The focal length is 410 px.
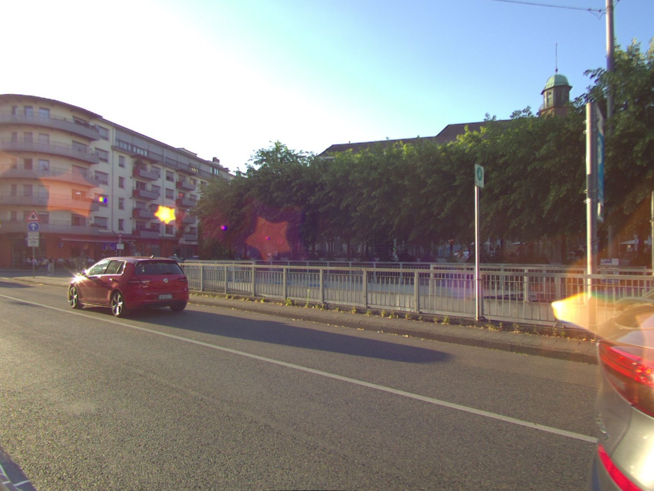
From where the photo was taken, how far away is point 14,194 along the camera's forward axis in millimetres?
43578

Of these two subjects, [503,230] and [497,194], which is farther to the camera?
[503,230]

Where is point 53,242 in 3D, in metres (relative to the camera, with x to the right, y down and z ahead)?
(-30.79, -0.36, 44.76)

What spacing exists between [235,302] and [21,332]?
5480mm

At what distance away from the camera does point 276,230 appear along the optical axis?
26534mm

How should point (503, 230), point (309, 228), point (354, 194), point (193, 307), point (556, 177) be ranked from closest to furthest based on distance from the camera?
point (193, 307), point (556, 177), point (503, 230), point (354, 194), point (309, 228)

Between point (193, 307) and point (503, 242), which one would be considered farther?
point (503, 242)

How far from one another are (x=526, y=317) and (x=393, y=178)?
11.6 metres

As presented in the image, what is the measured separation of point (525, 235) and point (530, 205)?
1374mm

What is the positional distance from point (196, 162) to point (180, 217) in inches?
464

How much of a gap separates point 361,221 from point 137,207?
4570 cm

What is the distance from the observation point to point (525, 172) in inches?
682

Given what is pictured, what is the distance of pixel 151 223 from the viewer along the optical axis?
60.3 metres

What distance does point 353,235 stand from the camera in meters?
24.9

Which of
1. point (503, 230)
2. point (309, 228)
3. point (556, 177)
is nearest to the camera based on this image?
point (556, 177)

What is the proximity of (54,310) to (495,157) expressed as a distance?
58.0 ft

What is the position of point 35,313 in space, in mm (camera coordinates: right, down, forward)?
(-7575, 1704, 10324)

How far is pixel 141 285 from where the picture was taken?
8944 millimetres

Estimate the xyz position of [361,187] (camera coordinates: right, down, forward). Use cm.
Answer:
(196, -322, 2325)

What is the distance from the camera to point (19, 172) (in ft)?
138

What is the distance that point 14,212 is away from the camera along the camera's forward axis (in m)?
43.1

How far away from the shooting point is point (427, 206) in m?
21.0

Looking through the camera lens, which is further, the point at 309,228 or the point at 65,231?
the point at 65,231
